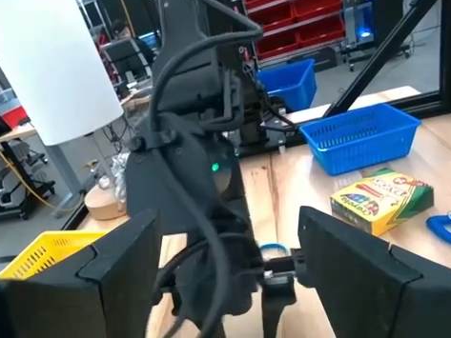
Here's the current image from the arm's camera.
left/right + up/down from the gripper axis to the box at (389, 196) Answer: In gripper coordinates, pointing the fingers straight at the box at (389, 196) calls for a shift of 217 mm to the right and 105 mm down.
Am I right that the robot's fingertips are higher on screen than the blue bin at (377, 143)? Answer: No.
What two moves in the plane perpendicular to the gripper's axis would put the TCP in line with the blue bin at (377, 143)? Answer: Move the gripper 247 mm to the right and 65 mm down.
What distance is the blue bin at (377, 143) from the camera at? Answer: Estimated at 459 mm.
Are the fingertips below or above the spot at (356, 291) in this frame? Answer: In the frame, the fingertips are above the spot at (356, 291).
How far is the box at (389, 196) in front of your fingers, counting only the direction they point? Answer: Still 248 mm.
